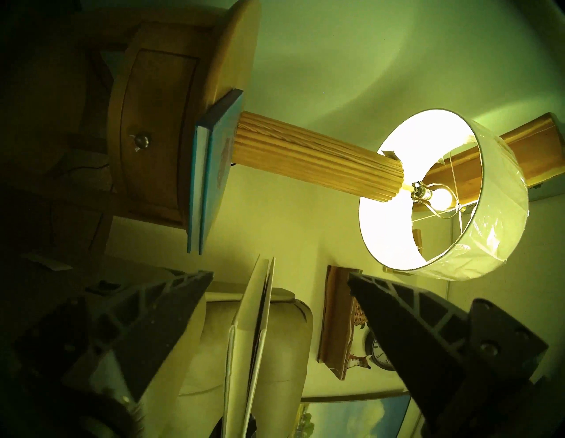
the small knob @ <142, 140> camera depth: 227 millimetres
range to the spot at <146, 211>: 330 millimetres
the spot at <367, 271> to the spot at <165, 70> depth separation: 1219 millimetres
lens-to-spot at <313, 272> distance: 1339 millimetres
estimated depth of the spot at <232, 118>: 277 millimetres
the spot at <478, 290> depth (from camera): 1363 millimetres
